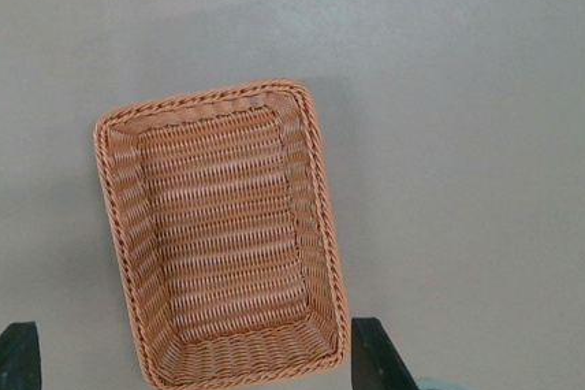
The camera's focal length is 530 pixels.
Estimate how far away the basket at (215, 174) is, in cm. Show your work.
True size ≈ 32.9 cm
Edges: (198, 93), (250, 382)
Size in the image = sqrt((250 - 198)^2 + (382 - 93)^2) = 294 px
Distance = focal length * true size / size in the image = 530 * 32.9 / 294 = 59.3 cm
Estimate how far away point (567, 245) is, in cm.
63.3
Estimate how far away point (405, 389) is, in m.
0.114
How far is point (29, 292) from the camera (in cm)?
65.8
